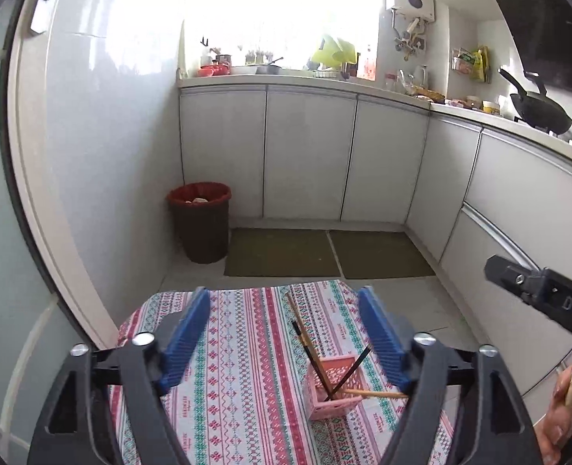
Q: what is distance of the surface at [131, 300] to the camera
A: 25.0 in
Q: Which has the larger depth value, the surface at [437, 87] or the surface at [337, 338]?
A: The surface at [437, 87]
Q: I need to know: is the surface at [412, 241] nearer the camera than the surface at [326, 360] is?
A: No
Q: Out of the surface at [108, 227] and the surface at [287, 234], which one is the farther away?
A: The surface at [287, 234]
